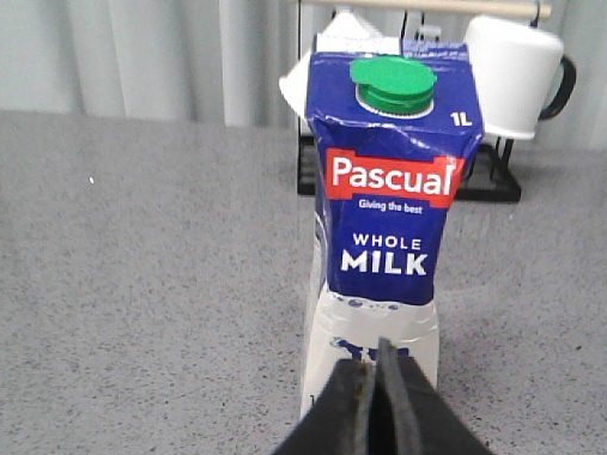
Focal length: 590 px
[request] Relative to the gripper's current aim, how far over and up or down is the cup at (517, 59)?
[reply] I'd say 12.2 centimeters right and 5.8 centimeters up.
[request] Relative to the gripper's current aim, how far over and up or down is the milk carton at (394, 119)?
[reply] I'd say 1.0 centimeters right and 4.5 centimeters up.
[request] How far ahead of your fingertips is the milk carton, counting only the way the gripper faces?
[reply] 13.1 centimeters.
